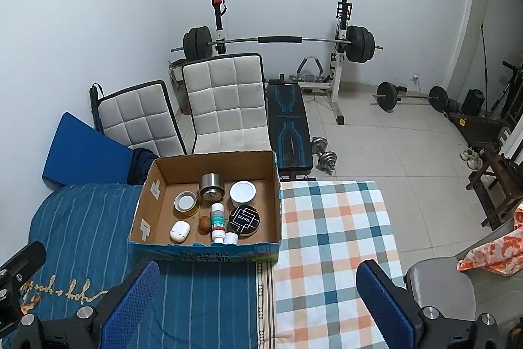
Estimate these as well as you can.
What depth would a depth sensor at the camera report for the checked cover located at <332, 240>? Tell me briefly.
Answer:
The checked cover located at <332, 240> sits about 54.3 centimetres away.
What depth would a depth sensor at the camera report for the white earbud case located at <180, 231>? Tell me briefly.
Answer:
The white earbud case located at <180, 231> sits about 55.9 centimetres away.
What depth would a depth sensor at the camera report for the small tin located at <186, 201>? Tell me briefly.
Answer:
The small tin located at <186, 201> sits about 60.8 centimetres away.
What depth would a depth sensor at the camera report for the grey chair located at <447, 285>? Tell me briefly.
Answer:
The grey chair located at <447, 285> sits about 65.2 centimetres away.
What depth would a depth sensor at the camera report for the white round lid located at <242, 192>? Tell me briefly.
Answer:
The white round lid located at <242, 192> sits about 59.6 centimetres away.
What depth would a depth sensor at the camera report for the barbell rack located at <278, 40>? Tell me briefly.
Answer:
The barbell rack located at <278, 40> sits about 149.7 centimetres away.
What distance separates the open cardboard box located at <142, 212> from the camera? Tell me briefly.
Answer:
Roughly 53.0 centimetres.
